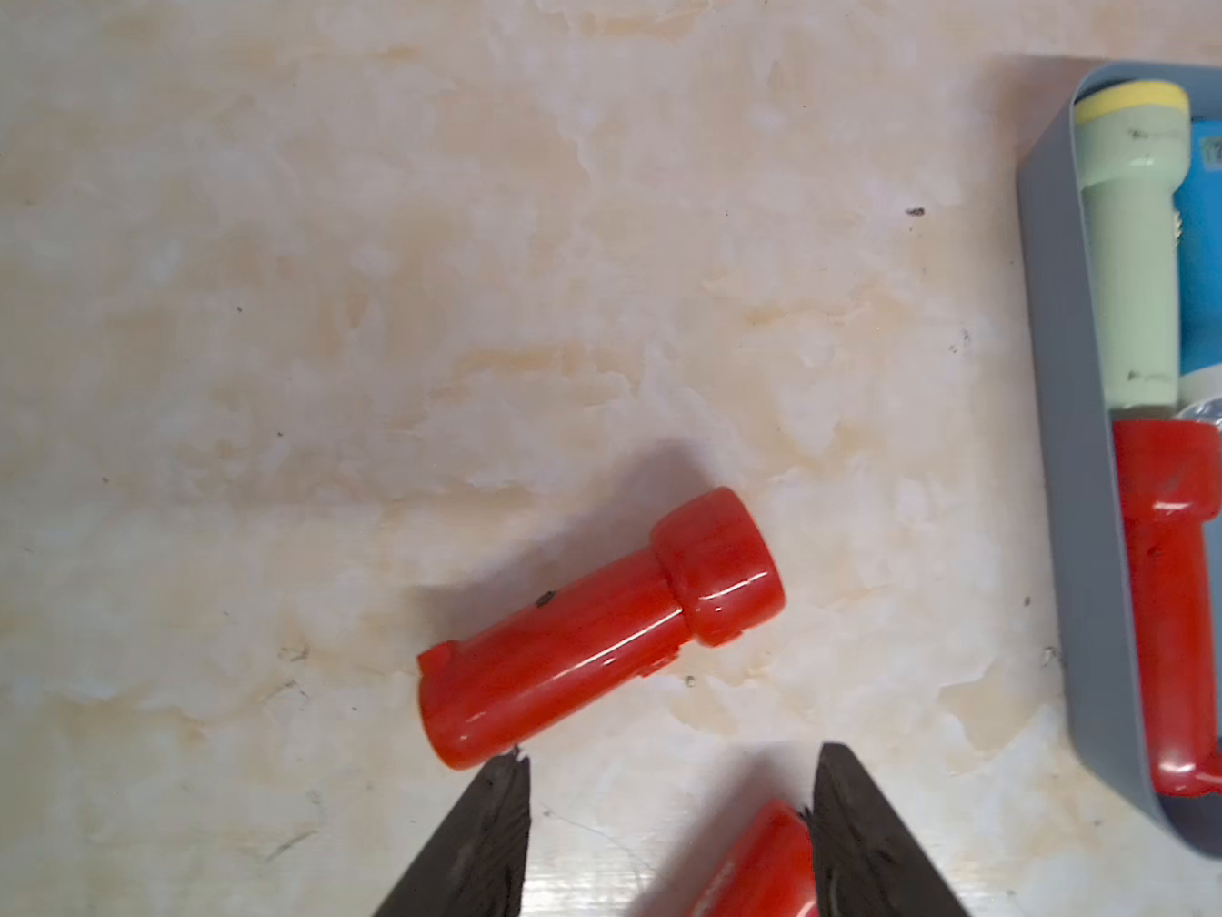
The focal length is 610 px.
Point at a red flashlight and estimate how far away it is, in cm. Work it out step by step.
Location: (699, 584)
Opposite edges: (426, 730), (763, 541)
Span in pixels = √((763 - 426)² + (730 - 541)²) = 386 px
Actual span ≈ 11.7 cm
Depth = focal length · actual span / span in pixels = 610 · 11.7 / 386 = 18.5 cm
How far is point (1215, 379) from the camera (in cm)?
22.0
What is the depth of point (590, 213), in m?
0.25
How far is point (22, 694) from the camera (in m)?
0.21
